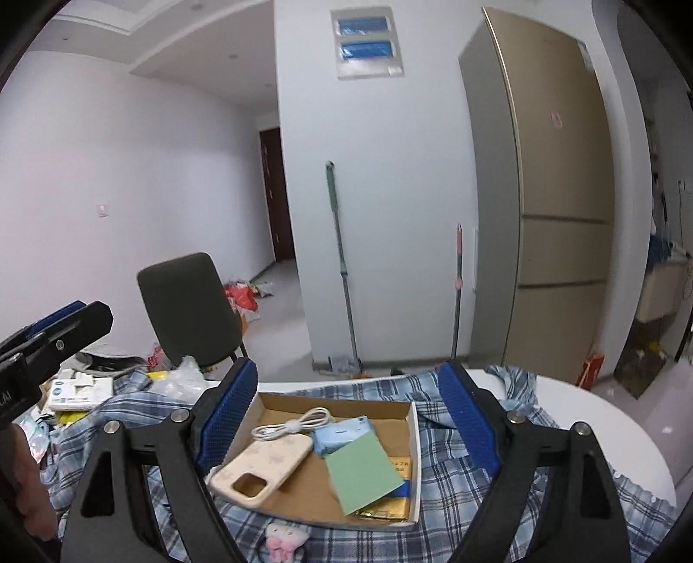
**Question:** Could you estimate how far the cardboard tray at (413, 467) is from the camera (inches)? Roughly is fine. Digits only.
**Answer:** 10

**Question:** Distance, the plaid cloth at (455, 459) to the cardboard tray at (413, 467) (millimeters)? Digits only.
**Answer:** 66

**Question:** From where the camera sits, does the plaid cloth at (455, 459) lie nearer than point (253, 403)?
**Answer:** yep

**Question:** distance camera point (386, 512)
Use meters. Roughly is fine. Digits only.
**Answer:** 0.21

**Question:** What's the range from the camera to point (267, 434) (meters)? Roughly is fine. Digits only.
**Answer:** 0.32

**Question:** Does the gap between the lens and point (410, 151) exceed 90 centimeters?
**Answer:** yep

